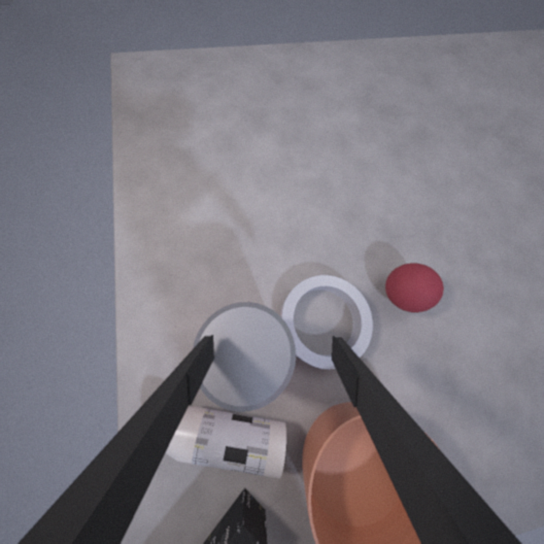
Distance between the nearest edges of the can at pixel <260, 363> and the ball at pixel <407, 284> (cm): 13.4 centimeters
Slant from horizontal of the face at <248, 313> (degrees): 0 degrees
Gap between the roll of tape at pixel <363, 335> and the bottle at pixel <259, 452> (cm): 6.0 centimeters
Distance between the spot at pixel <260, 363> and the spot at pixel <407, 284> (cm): 18.4 centimeters
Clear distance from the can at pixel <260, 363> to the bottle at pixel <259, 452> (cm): 3.1 centimeters
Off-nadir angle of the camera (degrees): 16 degrees
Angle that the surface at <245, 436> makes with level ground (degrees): 32 degrees
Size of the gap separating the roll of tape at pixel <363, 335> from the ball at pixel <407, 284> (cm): 2.8 centimeters
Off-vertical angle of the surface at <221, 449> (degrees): 89 degrees
